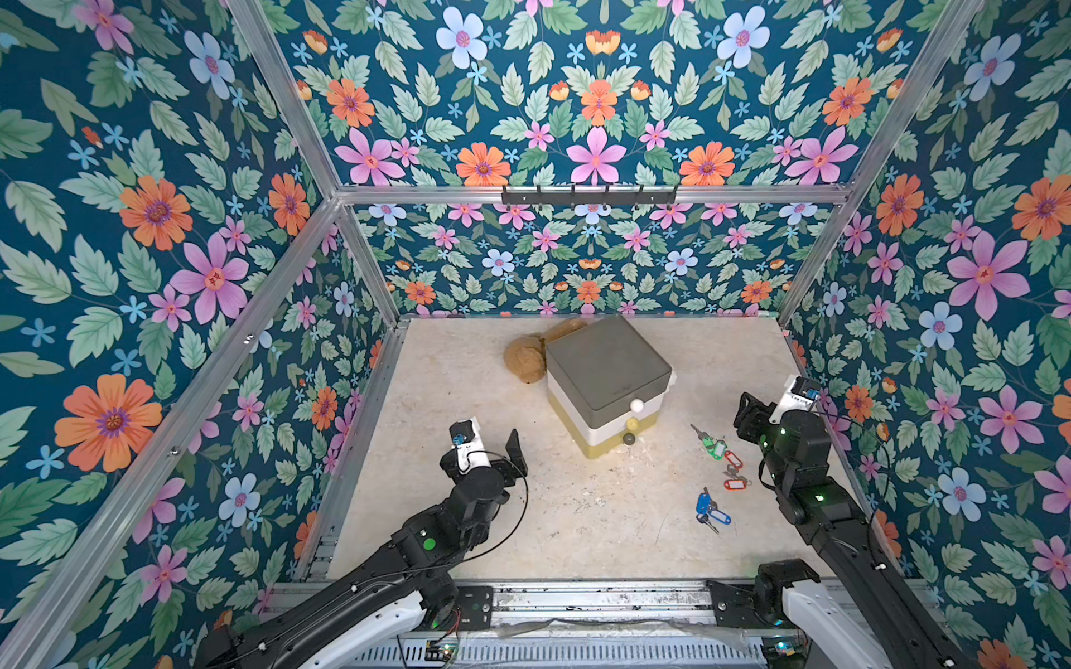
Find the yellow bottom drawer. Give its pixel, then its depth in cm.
(597, 451), 93.4 cm
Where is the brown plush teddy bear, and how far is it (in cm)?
(525, 354), 99.3 cm
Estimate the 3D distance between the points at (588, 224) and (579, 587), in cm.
81.9
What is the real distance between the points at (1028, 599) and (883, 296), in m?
0.567
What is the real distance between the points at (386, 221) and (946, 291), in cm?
119.2
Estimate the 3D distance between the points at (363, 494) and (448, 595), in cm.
37.7
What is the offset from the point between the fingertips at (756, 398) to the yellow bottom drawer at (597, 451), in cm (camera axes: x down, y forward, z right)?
13.7, 14.0, -29.9
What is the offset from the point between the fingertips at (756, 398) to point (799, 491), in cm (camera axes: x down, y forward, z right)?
10.8, -21.4, -3.8
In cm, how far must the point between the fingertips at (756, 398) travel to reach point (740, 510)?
26.0
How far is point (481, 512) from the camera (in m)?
0.569
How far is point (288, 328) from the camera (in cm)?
83.7
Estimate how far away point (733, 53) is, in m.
0.747
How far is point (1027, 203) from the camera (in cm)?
60.9
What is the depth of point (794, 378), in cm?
68.4
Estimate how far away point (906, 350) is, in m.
0.828
